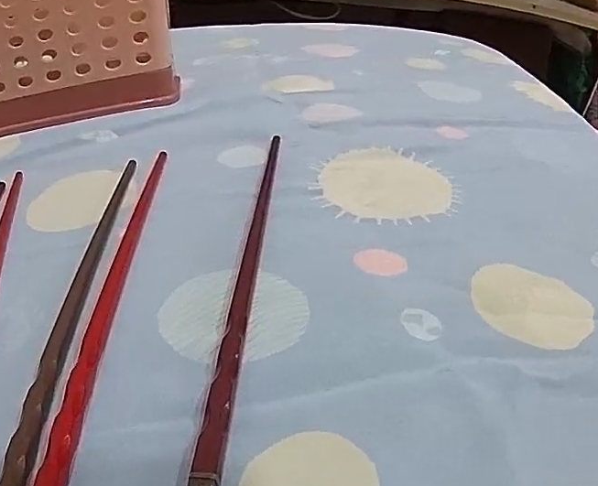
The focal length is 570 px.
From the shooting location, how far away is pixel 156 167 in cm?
26.9

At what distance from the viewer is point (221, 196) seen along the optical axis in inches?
9.69

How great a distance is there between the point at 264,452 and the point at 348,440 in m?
0.022

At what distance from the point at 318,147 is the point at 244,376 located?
0.158m

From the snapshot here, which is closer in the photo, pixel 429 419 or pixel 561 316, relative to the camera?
pixel 429 419

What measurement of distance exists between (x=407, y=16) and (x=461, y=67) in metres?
0.460

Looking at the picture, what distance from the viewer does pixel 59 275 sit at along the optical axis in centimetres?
20.1

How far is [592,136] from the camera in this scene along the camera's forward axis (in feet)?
1.128

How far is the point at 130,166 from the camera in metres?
0.274

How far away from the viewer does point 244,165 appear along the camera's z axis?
272 millimetres

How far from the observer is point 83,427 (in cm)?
14.3

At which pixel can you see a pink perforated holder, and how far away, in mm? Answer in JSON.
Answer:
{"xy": [20, 27], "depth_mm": 307}

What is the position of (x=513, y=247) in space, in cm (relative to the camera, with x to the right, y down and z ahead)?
(8.6, -0.2, 22.0)

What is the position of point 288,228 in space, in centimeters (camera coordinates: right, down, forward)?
(-0.4, -0.6, 22.5)

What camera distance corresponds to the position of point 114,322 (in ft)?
0.589

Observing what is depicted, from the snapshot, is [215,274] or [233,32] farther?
[233,32]

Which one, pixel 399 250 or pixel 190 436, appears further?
pixel 399 250

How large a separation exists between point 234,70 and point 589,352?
1.065 feet
